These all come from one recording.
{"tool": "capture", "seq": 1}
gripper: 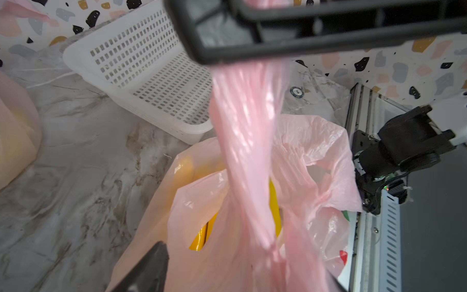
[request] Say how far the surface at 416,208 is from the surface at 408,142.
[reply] About 204 millimeters.
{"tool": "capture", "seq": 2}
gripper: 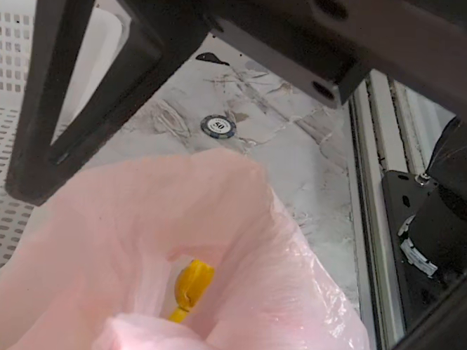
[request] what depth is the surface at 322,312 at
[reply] About 168 millimeters.
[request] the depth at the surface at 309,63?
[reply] About 140 millimeters.
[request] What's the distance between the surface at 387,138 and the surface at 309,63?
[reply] About 494 millimeters.
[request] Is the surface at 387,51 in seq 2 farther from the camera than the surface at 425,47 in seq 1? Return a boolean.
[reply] False
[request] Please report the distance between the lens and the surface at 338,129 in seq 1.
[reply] About 216 millimeters.
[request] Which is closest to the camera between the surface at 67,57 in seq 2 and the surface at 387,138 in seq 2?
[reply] The surface at 67,57 in seq 2.
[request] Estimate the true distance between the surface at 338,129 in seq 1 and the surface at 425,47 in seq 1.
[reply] About 506 millimeters.
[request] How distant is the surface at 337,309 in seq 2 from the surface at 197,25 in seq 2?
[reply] About 101 millimeters.
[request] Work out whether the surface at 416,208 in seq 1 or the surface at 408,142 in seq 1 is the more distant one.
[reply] The surface at 416,208 in seq 1.
